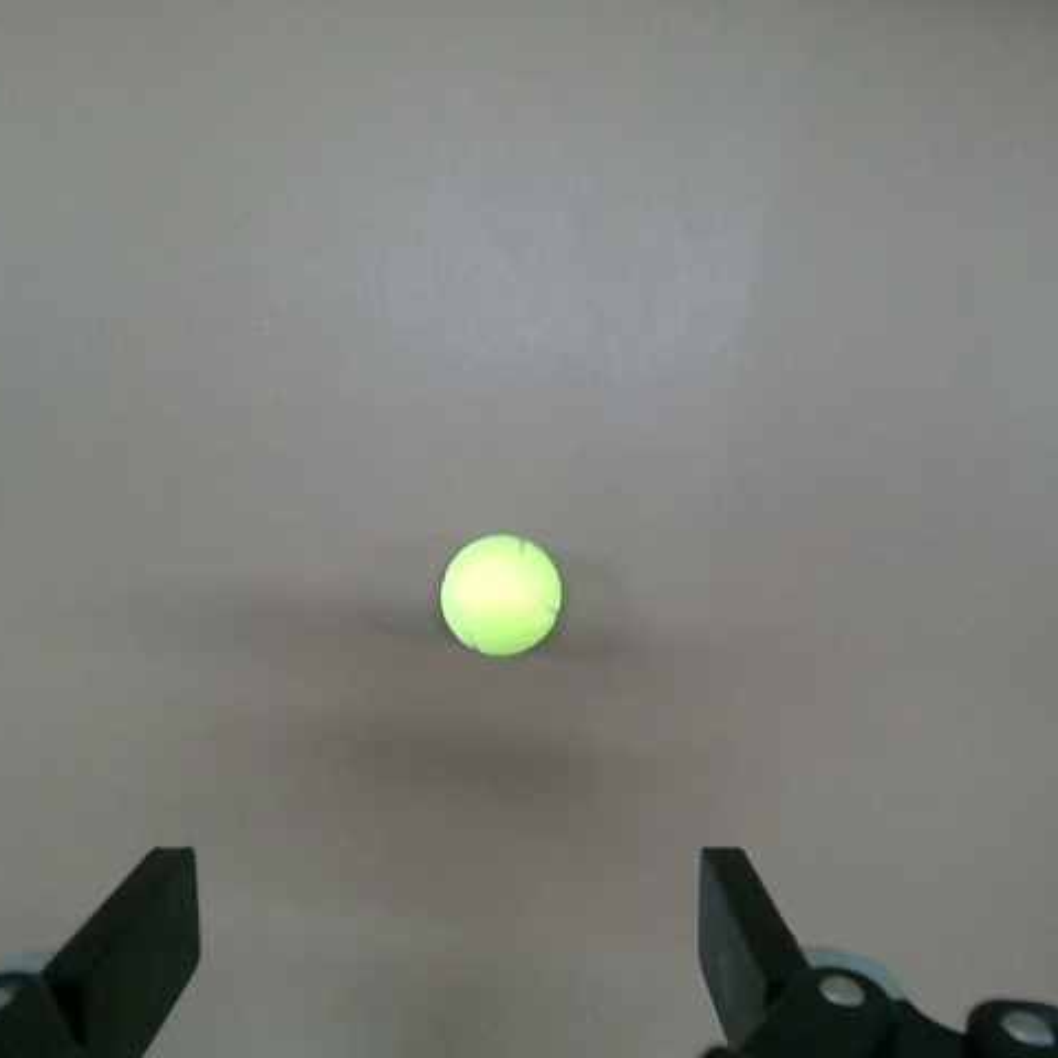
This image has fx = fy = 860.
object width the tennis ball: 6.6 centimetres
